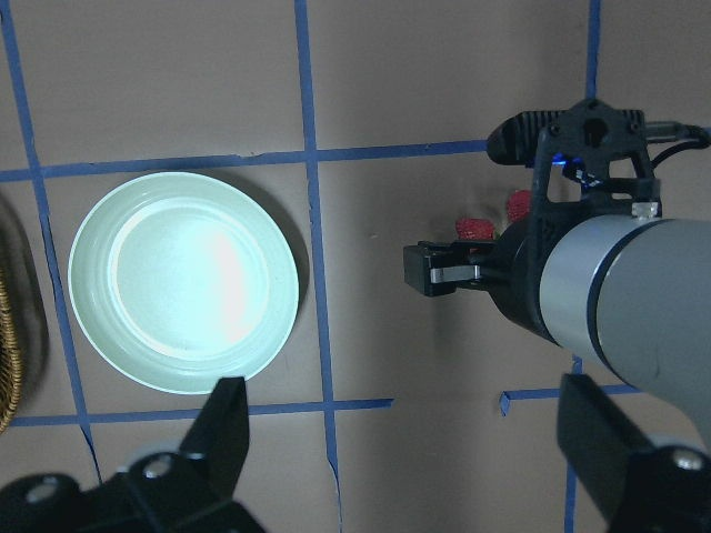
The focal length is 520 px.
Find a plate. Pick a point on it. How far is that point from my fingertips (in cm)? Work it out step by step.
Where the fingertips would meet: pixel (401, 390), depth ≈ 15.9 cm
Plate: pixel (183, 282), depth ≈ 46.8 cm
Forward = object depth - fingertip depth = 46.8 - 15.9 = 30.9 cm
Right of the fingertips ≈ -17.4 cm
Down from the fingertips ≈ -2.2 cm
Straight-line distance = √(forward² + right² + down²) = √(30.9² + (-17.4)² + (-2.2)²) = 35.5 cm
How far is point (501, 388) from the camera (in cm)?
50.2
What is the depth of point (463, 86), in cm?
43.5
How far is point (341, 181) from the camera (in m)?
0.453
